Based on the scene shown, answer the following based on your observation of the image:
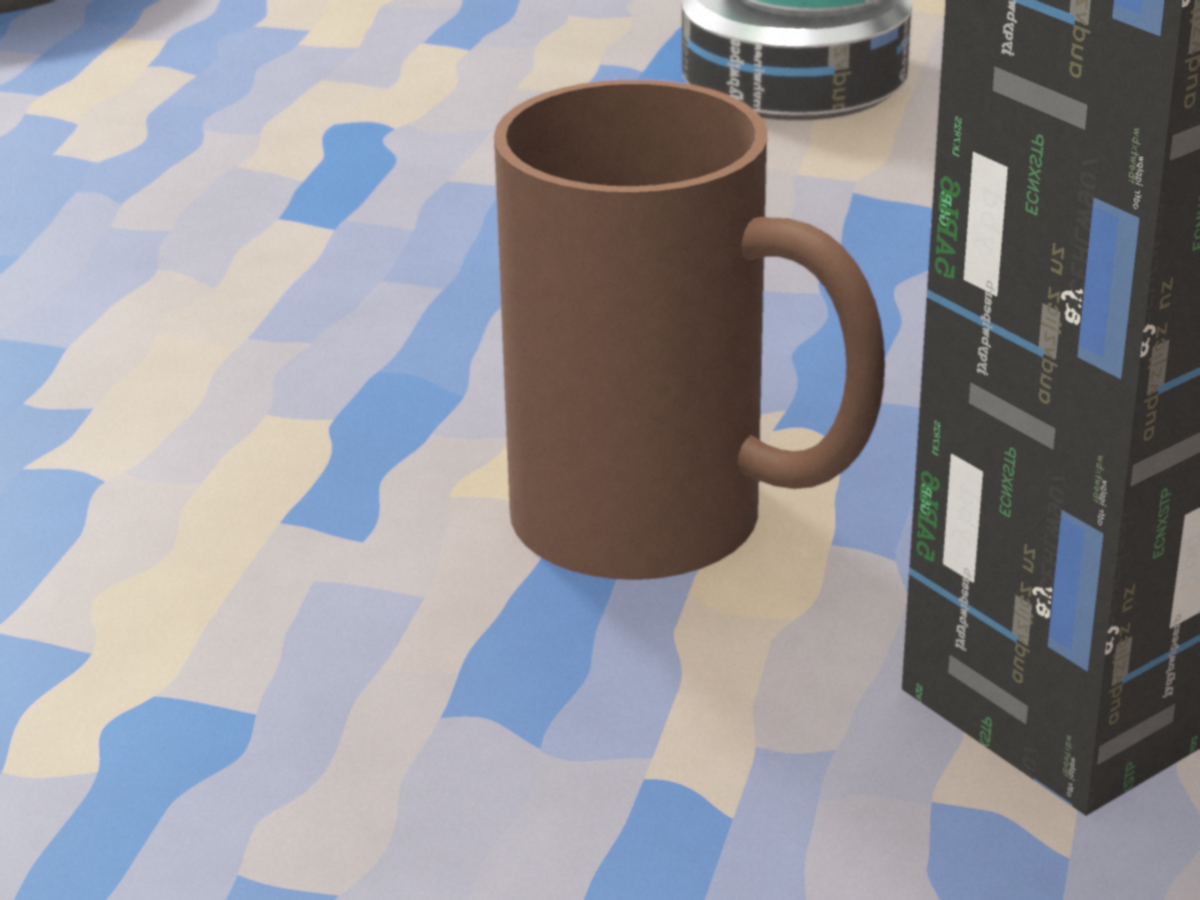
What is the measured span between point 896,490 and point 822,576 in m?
0.047

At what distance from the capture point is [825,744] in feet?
1.845

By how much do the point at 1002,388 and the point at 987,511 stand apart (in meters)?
0.032

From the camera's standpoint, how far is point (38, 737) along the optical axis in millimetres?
569

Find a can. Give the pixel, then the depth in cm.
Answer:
(797, 57), 85.2 cm

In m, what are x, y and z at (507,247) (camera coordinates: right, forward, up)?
(-0.023, 0.593, 0.050)

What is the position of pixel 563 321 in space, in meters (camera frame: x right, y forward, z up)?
(-0.009, 0.586, 0.032)

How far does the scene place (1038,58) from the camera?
471 millimetres

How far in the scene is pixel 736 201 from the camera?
577mm

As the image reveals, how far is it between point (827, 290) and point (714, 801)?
0.127 metres

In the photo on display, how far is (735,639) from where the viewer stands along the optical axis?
1.963ft

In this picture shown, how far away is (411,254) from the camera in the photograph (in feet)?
2.567

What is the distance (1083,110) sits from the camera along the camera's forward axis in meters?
0.466

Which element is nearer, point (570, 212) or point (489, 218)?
point (570, 212)

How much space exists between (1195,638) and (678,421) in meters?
0.139

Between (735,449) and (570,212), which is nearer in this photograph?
(570,212)

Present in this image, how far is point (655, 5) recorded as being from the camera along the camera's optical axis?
0.969 meters

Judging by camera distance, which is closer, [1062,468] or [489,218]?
[1062,468]
